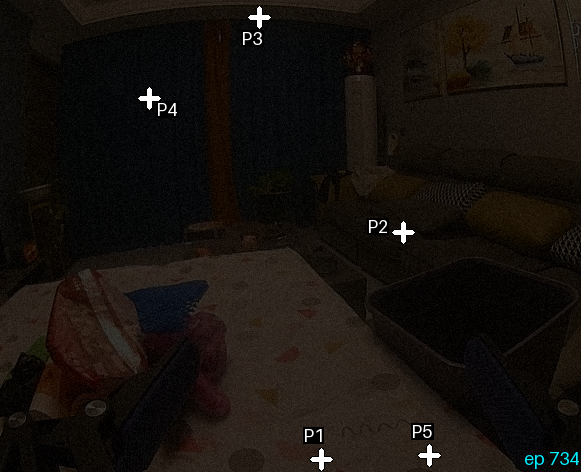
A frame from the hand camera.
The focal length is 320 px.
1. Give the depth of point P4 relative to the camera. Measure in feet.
9.7 ft.
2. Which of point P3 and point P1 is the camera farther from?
Point P3.
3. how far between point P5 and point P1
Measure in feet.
0.3 ft.
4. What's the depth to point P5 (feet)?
0.7 ft.
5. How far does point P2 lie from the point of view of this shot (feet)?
6.1 ft.
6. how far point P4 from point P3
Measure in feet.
4.8 ft.
